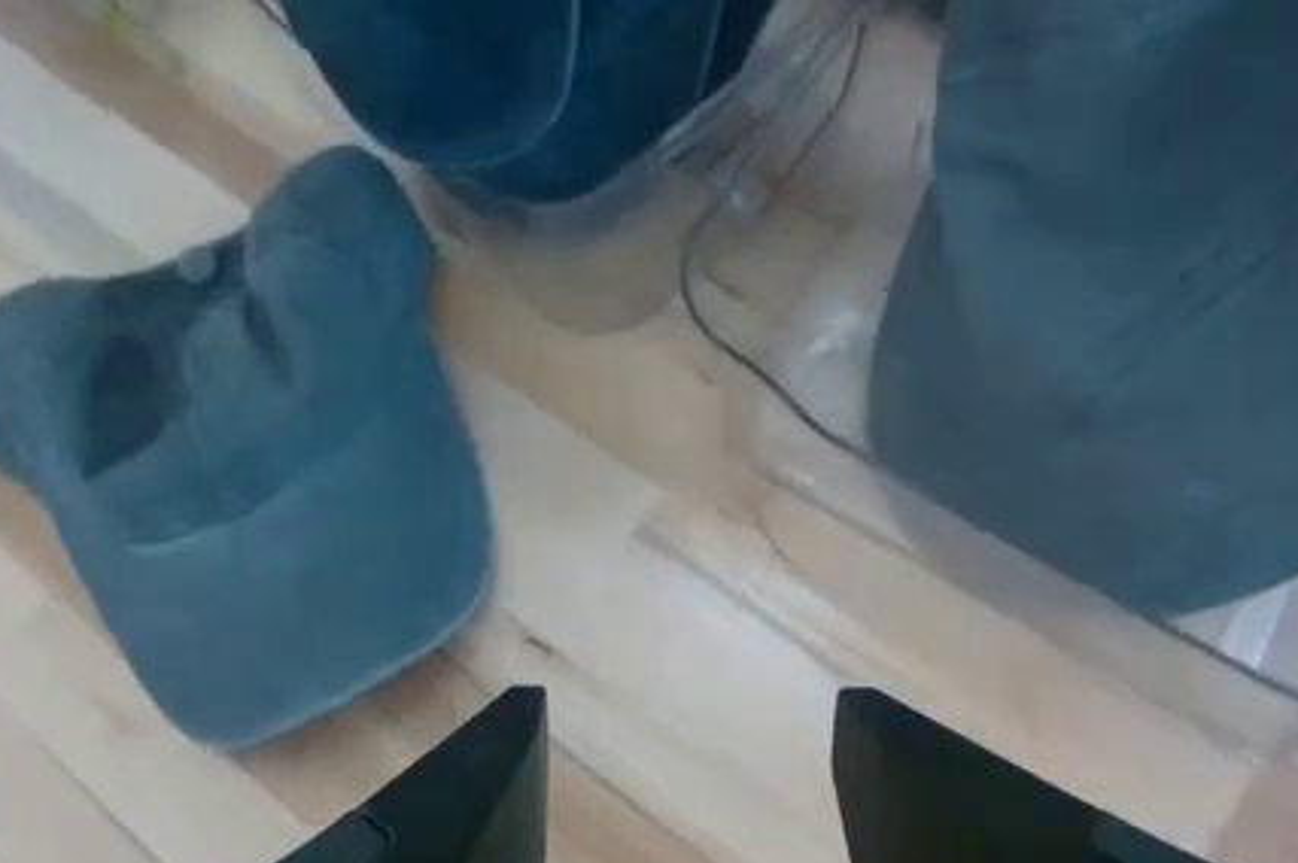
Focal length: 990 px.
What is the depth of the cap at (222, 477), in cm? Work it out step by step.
Real size ≈ 15.0 cm
Edge pixels: (66, 549), (445, 377)
Apparent size = √((445 − 66)² + (549 − 377)²) = 416 px
Depth = focal length × real size ÷ apparent size = 990 × 15.0 ÷ 416 = 35.7 cm
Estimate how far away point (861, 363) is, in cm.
37.7
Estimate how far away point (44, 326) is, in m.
0.352
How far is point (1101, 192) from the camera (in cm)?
22.2
